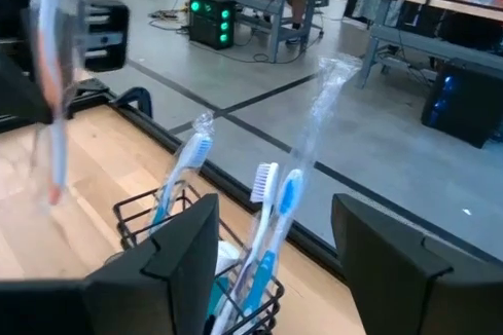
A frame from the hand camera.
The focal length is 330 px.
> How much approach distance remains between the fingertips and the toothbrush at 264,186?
126 mm more.
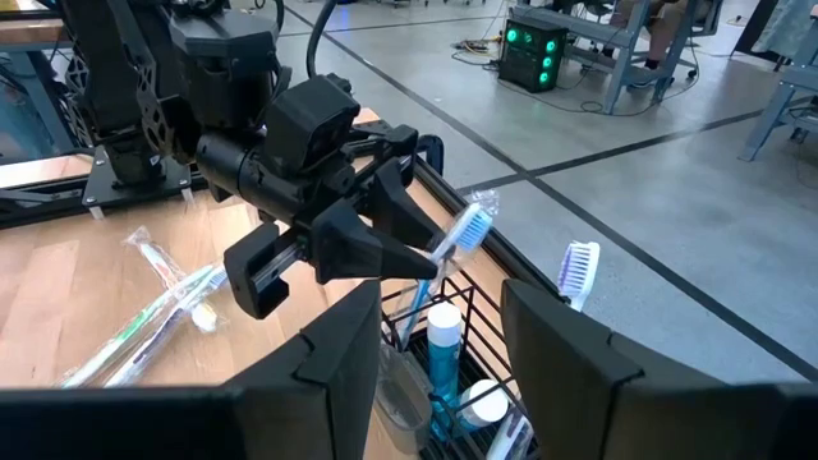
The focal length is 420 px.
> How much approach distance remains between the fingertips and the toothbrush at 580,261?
108 mm more.
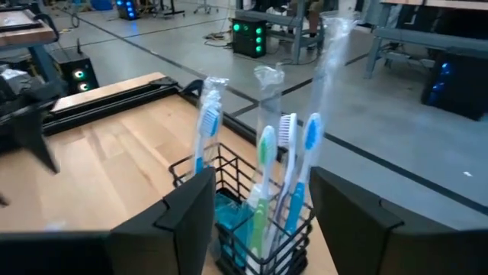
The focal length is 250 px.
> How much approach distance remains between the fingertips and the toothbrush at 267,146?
79 mm more.
